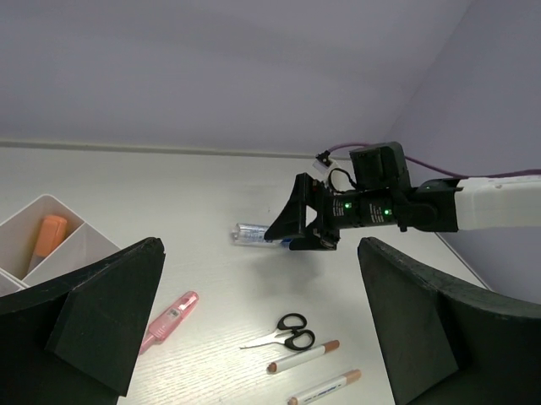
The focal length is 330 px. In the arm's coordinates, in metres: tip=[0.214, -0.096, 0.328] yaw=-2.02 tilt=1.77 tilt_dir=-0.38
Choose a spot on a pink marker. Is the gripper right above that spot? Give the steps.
Pink marker: pixel (170, 320)
Where the gripper would land: below the image
Gap right in the image: about -0.027 m
Gap up in the image: about 0.140 m
Image right, in the arm's axes = (cos(yaw), sin(yaw)) = (cos(-2.02), sin(-2.02)) = (-0.434, -0.901)
Image up, in the arm's axes = (-sin(yaw), cos(yaw)) = (0.901, -0.434)
Move = gap right * image right + gap up * image up = -0.027 * (-0.434, -0.901) + 0.140 * (0.901, -0.434) = (0.138, -0.036) m
Target = tip + move = (0.214, -0.096) + (0.138, -0.036) = (0.352, -0.132) m
Length of the move = sqrt(0.138^2 + (-0.036)^2) = 0.143 m
Lined up (within 0.02 m)? 0.143 >= 0.02, so no
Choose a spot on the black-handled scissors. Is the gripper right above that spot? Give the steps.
Black-handled scissors: pixel (290, 328)
Where the gripper would land: below the image
Gap right in the image: about 0.146 m
Gap up in the image: about 0.168 m
Image right, in the arm's axes = (cos(yaw), sin(yaw)) = (cos(-2.02), sin(-2.02)) = (-0.434, -0.901)
Image up, in the arm's axes = (-sin(yaw), cos(yaw)) = (0.901, -0.434)
Move = gap right * image right + gap up * image up = 0.146 * (-0.434, -0.901) + 0.168 * (0.901, -0.434) = (0.088, -0.204) m
Target = tip + move = (0.214, -0.096) + (0.088, -0.204) = (0.302, -0.300) m
Length of the move = sqrt(0.088^2 + (-0.204)^2) = 0.222 m
Lined up (within 0.02 m)? 0.222 >= 0.02, so no
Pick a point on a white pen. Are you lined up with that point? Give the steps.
White pen: pixel (286, 363)
Where the gripper would land: below the image
Gap right in the image: about 0.139 m
Gap up in the image: about 0.115 m
Image right, in the arm's axes = (cos(yaw), sin(yaw)) = (cos(-2.02), sin(-2.02)) = (-0.434, -0.901)
Image up, in the arm's axes = (-sin(yaw), cos(yaw)) = (0.901, -0.434)
Move = gap right * image right + gap up * image up = 0.139 * (-0.434, -0.901) + 0.115 * (0.901, -0.434) = (0.043, -0.175) m
Target = tip + move = (0.214, -0.096) + (0.043, -0.175) = (0.257, -0.271) m
Length of the move = sqrt(0.043^2 + (-0.175)^2) = 0.180 m
Lined up (within 0.02 m)? 0.180 >= 0.02, so no
